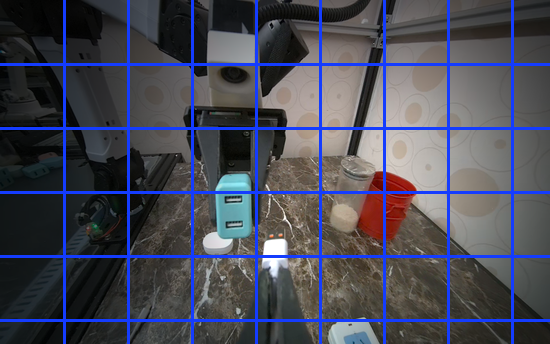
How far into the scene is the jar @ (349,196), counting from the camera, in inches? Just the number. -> 16.2
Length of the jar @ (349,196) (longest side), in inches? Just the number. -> 6.4
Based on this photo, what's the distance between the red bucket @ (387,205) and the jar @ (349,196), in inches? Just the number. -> 2.9
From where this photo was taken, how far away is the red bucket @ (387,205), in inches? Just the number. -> 15.7
